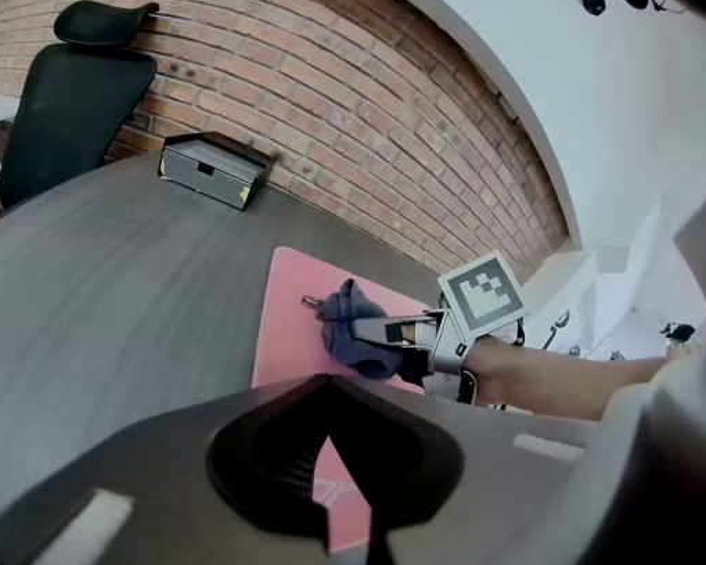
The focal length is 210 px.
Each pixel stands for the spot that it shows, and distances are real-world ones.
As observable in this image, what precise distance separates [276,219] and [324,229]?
0.152 m

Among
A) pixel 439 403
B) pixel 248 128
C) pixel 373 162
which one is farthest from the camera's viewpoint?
pixel 373 162

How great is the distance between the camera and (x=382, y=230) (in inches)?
29.74

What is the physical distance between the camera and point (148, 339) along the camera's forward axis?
0.129 metres

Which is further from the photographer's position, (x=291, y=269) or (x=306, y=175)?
(x=306, y=175)

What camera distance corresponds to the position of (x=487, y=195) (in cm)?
74.0

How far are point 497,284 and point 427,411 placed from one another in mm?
149

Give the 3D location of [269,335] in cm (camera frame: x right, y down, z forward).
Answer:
(-9.2, 6.0, 21.5)

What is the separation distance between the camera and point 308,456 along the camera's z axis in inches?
3.22

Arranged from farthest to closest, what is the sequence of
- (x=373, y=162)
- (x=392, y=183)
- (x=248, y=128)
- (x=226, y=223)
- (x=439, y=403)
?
1. (x=392, y=183)
2. (x=373, y=162)
3. (x=248, y=128)
4. (x=226, y=223)
5. (x=439, y=403)

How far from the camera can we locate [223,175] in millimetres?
320

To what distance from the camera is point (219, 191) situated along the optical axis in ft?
1.102

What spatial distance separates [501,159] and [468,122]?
0.707 ft

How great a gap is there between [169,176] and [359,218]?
0.563 meters

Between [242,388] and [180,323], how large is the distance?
88mm

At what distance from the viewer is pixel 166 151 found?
260 mm

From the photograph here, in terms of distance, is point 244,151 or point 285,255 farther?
point 244,151

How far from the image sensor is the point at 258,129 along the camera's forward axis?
46.7cm

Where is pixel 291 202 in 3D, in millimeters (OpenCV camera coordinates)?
(-173, -229, 555)

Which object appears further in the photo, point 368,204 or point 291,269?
point 368,204

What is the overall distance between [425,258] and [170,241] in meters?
0.865

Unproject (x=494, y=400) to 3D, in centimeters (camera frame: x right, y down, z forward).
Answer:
(13.9, 11.3, 16.9)

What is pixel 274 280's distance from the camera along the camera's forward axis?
285 mm
